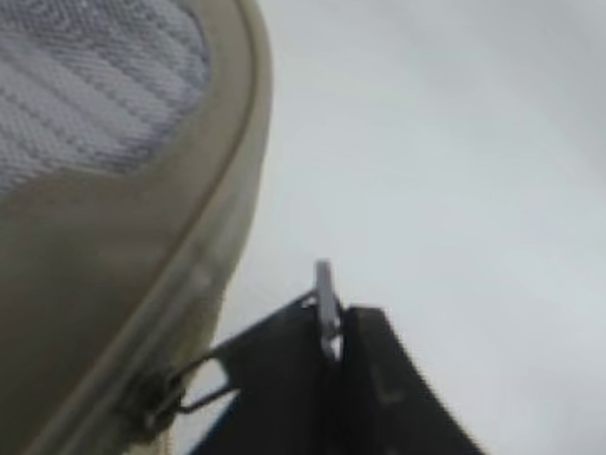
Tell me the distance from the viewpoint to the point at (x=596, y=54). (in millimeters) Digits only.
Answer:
415
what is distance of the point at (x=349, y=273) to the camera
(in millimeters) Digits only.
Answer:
321
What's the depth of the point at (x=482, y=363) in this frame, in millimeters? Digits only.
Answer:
336
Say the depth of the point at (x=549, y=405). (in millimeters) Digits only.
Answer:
344
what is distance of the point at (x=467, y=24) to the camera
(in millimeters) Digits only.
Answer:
383
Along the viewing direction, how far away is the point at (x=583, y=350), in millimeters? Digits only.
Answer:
359
